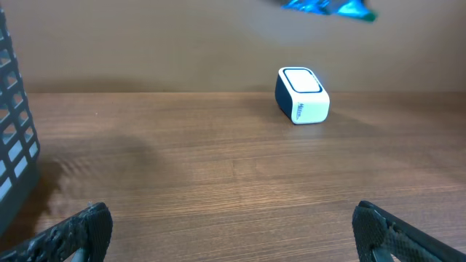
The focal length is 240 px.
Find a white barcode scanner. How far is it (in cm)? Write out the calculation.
Location: (301, 95)
Opposite edges: (275, 95), (328, 95)
Size in pixels = 328 - 275 = 53 px
Physical size: about 11.4 cm
Distance from the camera = focal length * physical size / size in pixels = 240 * 11.4 / 53 = 51.6 cm
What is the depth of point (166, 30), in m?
0.517
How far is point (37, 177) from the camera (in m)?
0.310
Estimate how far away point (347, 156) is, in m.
0.419
